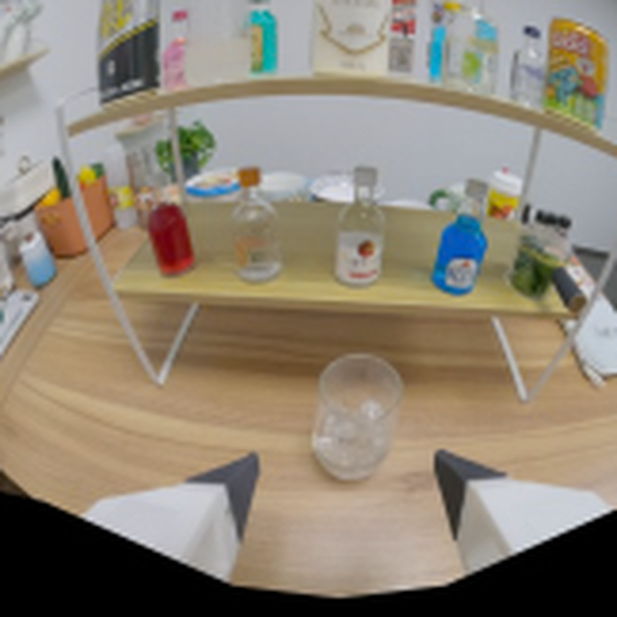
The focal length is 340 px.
1. Which is closer: point (257, 24), point (283, 112)?
point (257, 24)
2. Which is closer: point (451, 447), point (196, 394)?
point (451, 447)
3. Which is closer: point (85, 451), point (287, 89)?
point (287, 89)
